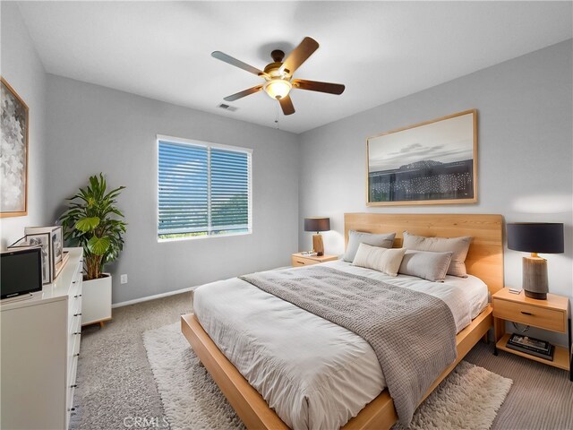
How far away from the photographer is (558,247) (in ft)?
6.99

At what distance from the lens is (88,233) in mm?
2885

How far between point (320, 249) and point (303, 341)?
9.59 feet

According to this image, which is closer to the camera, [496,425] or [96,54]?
[496,425]

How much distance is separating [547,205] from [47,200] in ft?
16.9

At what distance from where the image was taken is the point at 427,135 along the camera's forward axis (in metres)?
3.25

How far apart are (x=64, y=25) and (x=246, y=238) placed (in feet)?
11.0

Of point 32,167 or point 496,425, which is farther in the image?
point 32,167

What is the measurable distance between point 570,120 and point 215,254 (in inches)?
174

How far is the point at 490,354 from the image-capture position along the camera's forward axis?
240 centimetres

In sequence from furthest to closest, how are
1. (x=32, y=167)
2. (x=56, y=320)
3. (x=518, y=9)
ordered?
(x=32, y=167)
(x=518, y=9)
(x=56, y=320)

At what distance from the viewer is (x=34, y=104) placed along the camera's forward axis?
240cm

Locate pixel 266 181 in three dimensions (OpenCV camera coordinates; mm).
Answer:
(-373, -622, 4793)

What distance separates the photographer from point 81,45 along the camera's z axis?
7.93 ft

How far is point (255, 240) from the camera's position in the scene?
15.4ft

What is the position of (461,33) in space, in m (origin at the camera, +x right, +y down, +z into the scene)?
(1.52, -1.57, 2.24)

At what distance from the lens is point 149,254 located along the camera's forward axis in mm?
3596

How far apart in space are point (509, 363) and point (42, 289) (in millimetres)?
3513

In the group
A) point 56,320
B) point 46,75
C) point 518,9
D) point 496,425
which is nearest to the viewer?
point 56,320

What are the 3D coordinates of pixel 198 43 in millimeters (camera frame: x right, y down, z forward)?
(-811, -1576, 2377)

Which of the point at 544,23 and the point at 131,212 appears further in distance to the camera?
the point at 131,212

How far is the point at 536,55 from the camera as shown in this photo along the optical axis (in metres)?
2.49

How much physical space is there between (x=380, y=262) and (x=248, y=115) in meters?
3.01
